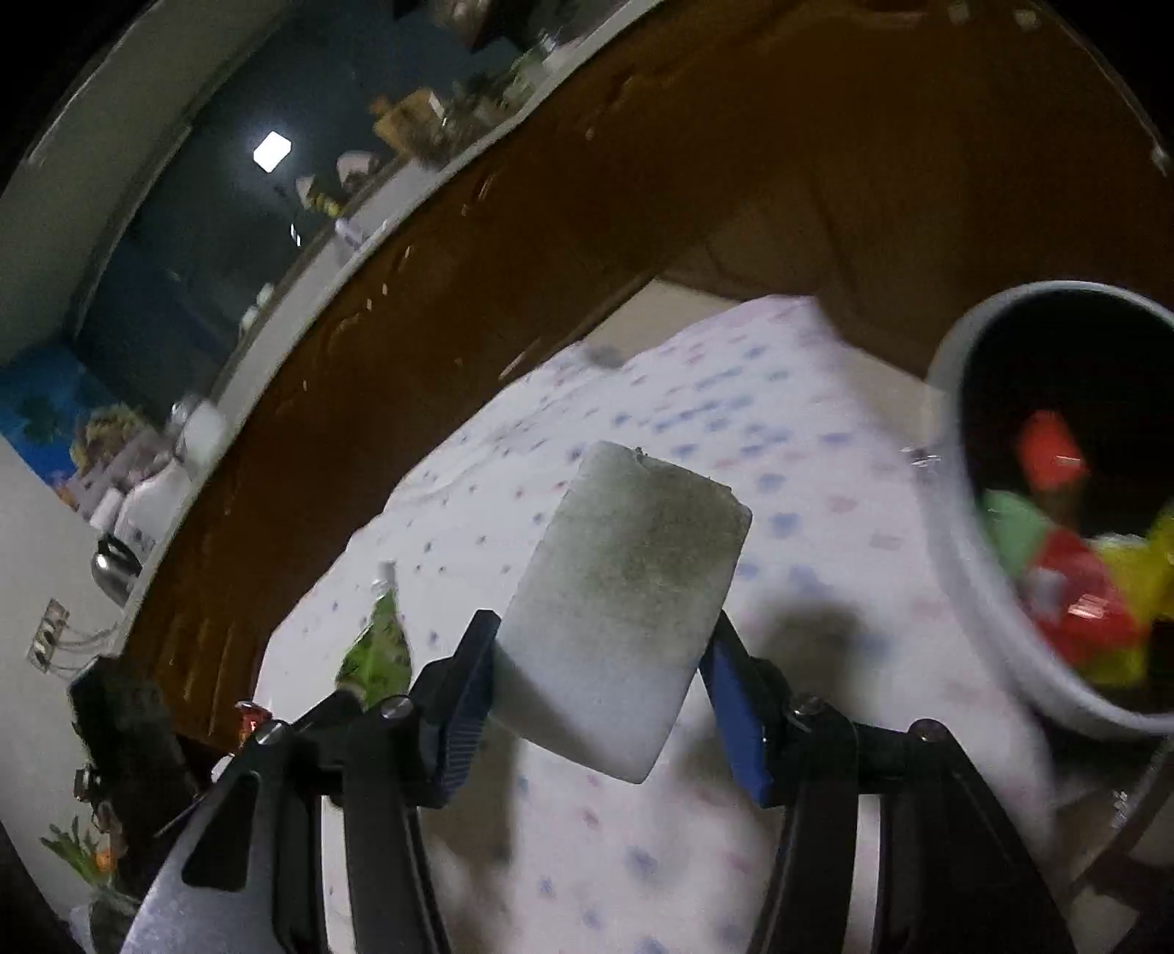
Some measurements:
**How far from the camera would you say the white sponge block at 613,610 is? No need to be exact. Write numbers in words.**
one hundred four millimetres

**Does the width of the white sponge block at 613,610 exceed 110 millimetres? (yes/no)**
no

